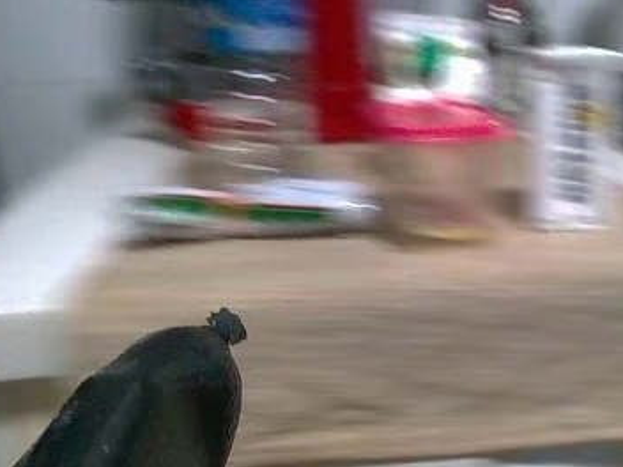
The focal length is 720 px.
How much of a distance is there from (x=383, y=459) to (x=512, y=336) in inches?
3.56

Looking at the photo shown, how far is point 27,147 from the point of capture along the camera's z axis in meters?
0.93

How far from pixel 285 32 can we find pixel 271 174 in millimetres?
88

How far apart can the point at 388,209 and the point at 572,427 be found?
15.0 cm

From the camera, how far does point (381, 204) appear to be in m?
0.40

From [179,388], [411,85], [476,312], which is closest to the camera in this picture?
[179,388]

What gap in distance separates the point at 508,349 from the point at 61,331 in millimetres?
214

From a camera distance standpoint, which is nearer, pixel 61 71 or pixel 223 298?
pixel 223 298

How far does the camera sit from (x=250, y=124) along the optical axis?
46.0cm

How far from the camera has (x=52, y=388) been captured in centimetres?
36.6

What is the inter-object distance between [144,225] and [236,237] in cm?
5.0

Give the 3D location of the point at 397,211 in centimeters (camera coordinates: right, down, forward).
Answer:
(4.7, -1.1, 38.3)

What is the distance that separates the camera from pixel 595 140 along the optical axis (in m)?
0.38

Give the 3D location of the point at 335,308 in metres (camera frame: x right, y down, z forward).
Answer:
(0.012, 0.037, 0.342)

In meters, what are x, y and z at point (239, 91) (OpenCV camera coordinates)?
(-0.042, -0.086, 0.455)

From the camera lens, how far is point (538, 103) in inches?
14.88

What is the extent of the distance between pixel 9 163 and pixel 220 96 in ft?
1.81

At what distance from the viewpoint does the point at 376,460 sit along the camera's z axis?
1.183 feet

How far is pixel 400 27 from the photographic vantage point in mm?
499

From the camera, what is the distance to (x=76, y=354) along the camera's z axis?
35.3 cm

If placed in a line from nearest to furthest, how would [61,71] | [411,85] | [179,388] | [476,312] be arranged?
1. [179,388]
2. [476,312]
3. [411,85]
4. [61,71]

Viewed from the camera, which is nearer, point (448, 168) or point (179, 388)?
point (179, 388)

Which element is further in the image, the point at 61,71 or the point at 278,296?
the point at 61,71
